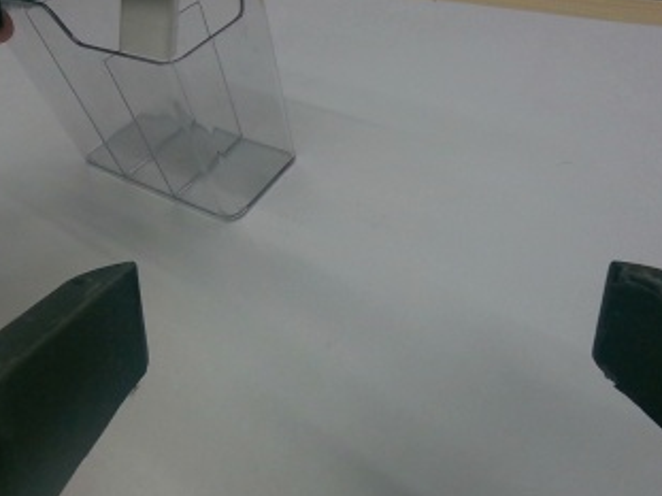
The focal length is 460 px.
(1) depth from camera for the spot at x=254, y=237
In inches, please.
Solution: 9 in
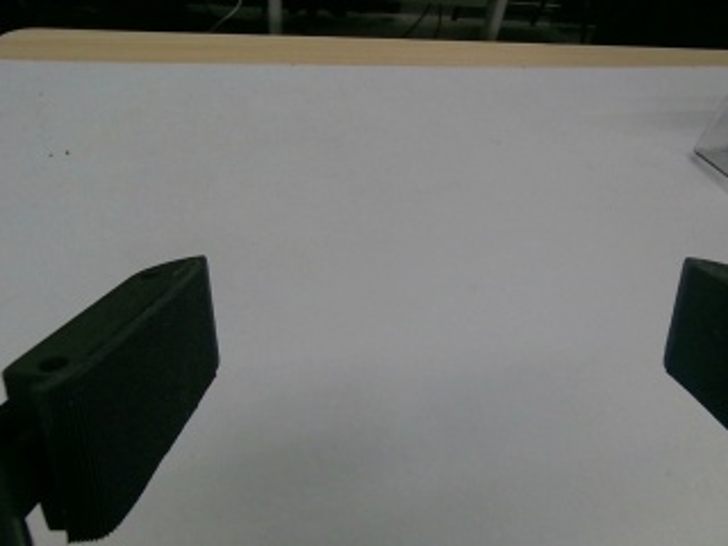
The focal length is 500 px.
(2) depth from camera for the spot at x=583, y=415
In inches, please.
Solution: 8 in
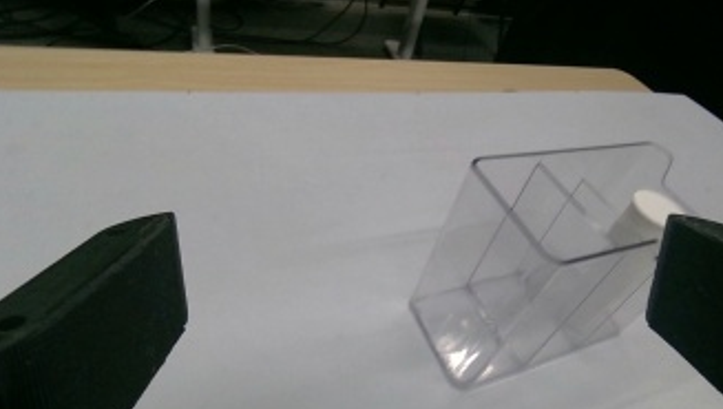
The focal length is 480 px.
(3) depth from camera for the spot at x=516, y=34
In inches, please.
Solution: 59 in
